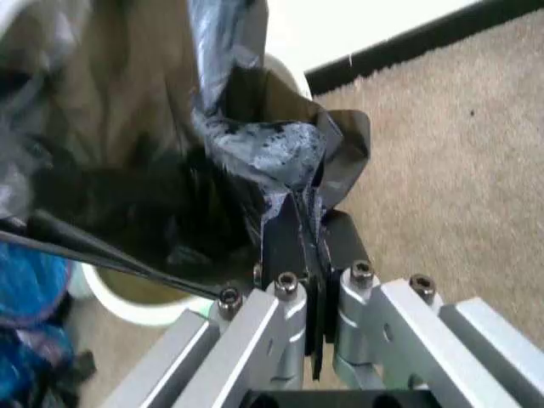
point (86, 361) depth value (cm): 51.4
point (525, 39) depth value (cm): 52.6
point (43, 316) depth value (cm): 50.6
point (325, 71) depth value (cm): 60.4
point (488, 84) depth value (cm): 51.4
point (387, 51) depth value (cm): 57.8
